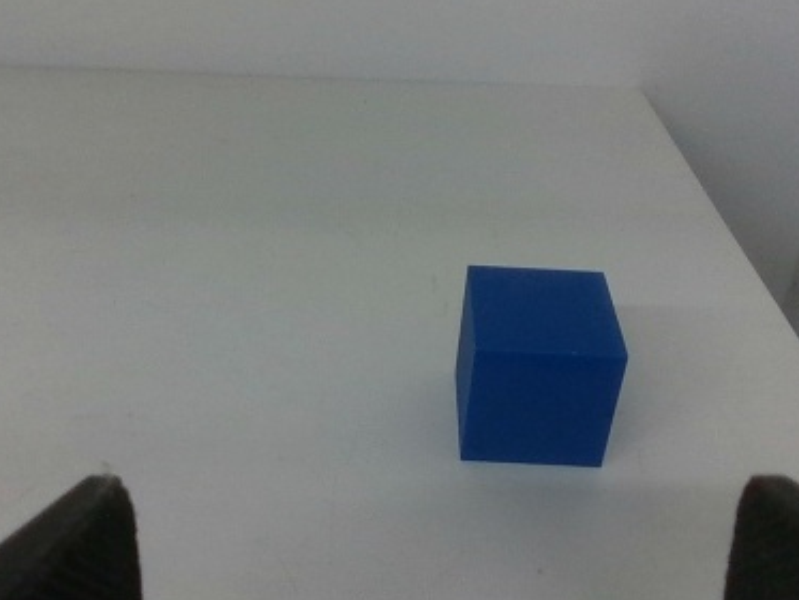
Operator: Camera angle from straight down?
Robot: 56°
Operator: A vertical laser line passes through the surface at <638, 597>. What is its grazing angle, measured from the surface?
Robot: 90°
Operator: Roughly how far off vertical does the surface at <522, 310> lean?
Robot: 90°
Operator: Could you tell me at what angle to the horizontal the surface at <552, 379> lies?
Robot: 88°
